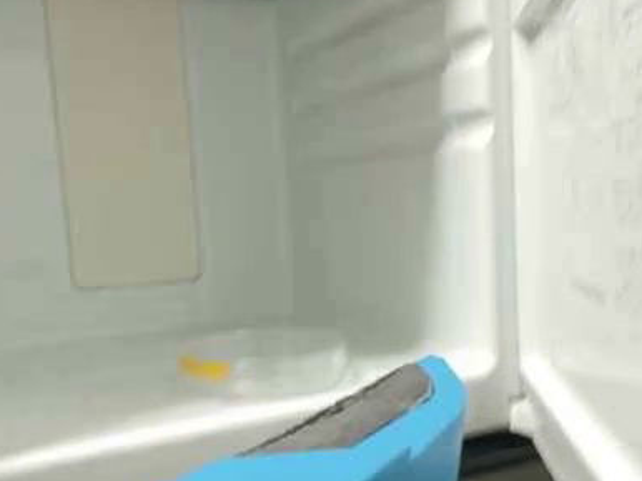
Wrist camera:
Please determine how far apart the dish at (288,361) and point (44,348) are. ~25.1 cm.
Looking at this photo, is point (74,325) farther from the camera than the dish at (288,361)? Yes.
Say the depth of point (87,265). ~56.5 cm.
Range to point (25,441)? ~31.1 cm.
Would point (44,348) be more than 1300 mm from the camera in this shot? No.
